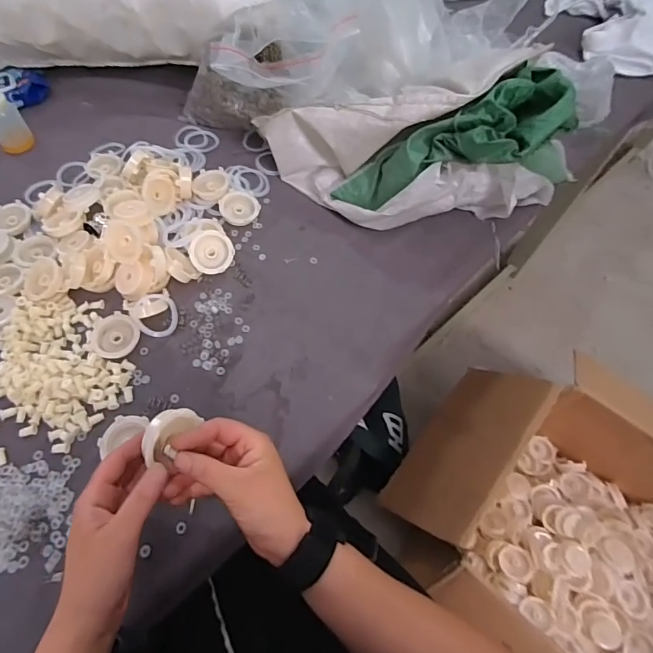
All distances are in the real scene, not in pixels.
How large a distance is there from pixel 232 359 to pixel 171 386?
0.073 meters

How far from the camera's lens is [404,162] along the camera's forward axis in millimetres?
544

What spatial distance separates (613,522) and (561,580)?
164 mm

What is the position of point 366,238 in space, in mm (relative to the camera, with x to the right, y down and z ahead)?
(47, -119, 596)

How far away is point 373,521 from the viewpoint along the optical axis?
91.8 cm

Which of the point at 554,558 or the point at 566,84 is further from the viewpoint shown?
the point at 554,558

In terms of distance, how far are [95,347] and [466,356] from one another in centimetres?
106.2

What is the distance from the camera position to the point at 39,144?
2.122 ft

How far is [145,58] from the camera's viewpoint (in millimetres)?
654

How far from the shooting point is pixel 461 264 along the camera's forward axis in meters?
0.607

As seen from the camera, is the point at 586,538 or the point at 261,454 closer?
the point at 261,454

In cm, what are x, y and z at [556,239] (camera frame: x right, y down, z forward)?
(65.3, -26.7, 141.1)

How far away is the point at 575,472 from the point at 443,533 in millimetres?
418

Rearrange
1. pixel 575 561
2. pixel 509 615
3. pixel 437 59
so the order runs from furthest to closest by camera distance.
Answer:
pixel 575 561 → pixel 509 615 → pixel 437 59

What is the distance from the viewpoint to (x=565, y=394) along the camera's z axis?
3.016 ft

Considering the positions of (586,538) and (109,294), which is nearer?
(109,294)

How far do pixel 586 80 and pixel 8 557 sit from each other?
88.0 centimetres

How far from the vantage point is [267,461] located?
0.361 meters

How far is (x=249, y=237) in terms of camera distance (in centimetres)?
57.9

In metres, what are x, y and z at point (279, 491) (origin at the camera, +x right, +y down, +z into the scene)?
(-0.040, 0.121, 0.357)

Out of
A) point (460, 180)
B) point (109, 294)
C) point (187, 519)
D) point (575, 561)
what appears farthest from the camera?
point (575, 561)

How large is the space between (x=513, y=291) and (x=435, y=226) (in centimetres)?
93.2

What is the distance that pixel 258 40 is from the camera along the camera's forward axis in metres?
0.518
